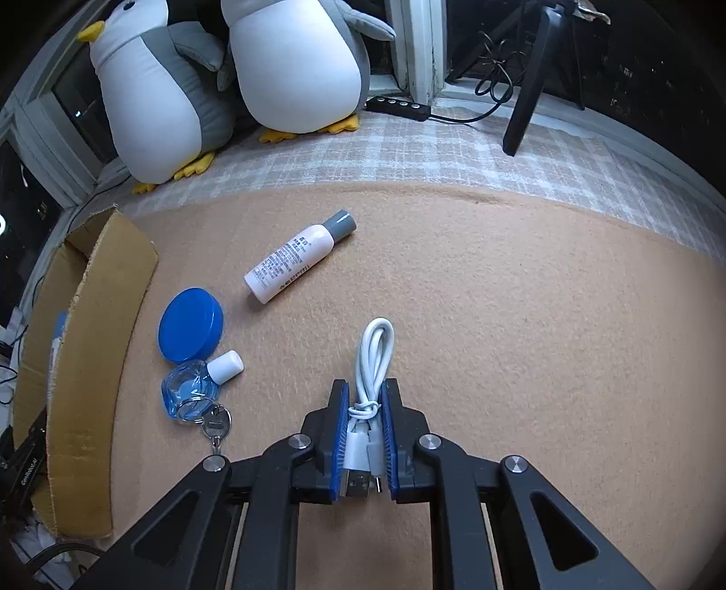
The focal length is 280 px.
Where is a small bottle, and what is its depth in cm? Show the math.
Pixel: (313, 242)
Endpoints: (290, 239), (311, 266)
Apparent size = √((311 − 290)² + (266 − 239)²) = 34 px
True size ≈ 1.9 cm
Distance = focal length × true size ÷ apparent size = 280 × 1.9 ÷ 34 = 15.6 cm
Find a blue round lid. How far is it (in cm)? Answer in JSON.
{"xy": [190, 326], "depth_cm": 14.5}
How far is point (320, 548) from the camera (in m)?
0.10
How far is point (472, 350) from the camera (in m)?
0.13
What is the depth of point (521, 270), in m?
0.14
